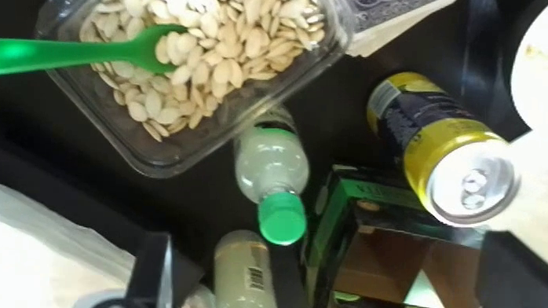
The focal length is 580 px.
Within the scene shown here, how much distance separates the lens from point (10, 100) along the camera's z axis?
440mm

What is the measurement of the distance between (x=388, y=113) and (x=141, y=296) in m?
0.324

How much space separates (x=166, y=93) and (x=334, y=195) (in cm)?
15.2

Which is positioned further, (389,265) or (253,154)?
(389,265)

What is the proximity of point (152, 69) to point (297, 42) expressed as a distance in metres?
0.101

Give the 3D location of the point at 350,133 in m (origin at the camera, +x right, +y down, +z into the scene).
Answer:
(0.061, -0.017, 0.481)

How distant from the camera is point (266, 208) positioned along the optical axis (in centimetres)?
32.0

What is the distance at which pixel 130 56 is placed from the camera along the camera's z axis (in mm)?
383

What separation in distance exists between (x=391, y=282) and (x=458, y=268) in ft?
0.151

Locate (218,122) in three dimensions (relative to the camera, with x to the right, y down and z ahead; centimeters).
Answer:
(-4.0, -2.2, 40.8)

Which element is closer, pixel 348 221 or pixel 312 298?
pixel 348 221

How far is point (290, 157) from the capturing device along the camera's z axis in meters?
0.373

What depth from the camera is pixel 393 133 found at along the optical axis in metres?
0.403

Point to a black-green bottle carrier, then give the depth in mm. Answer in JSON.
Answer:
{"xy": [404, 266], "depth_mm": 407}

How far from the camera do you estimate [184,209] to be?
19.44 inches

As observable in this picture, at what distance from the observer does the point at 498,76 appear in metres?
0.477

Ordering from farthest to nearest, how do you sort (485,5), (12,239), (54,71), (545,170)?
(545,170), (485,5), (12,239), (54,71)

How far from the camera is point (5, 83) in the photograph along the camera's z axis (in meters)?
0.434
